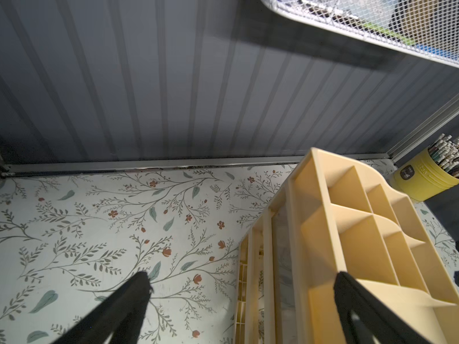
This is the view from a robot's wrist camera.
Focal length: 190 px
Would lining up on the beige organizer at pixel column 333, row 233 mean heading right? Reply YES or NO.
YES.
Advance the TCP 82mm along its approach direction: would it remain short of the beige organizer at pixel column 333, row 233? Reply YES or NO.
NO.
